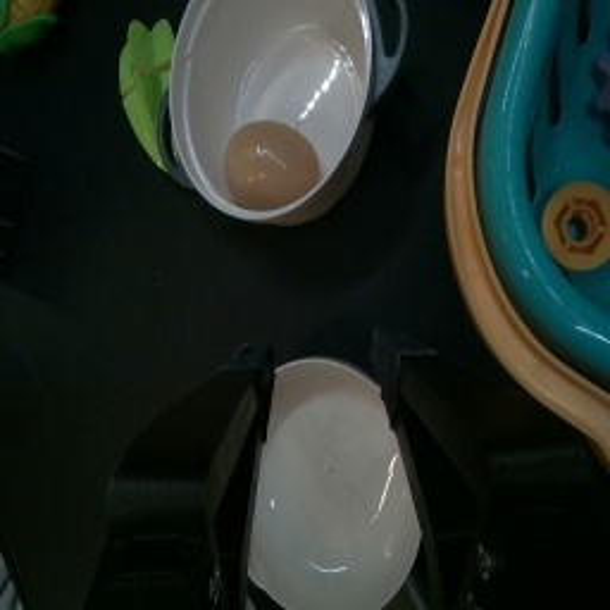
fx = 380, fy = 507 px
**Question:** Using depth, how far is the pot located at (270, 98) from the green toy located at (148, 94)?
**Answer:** 0.083 meters

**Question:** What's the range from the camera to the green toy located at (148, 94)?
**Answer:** 0.250 meters

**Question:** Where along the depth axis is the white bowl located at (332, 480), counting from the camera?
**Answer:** 0.226 meters

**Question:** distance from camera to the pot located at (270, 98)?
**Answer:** 0.243 meters

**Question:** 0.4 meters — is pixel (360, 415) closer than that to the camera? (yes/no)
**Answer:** Yes

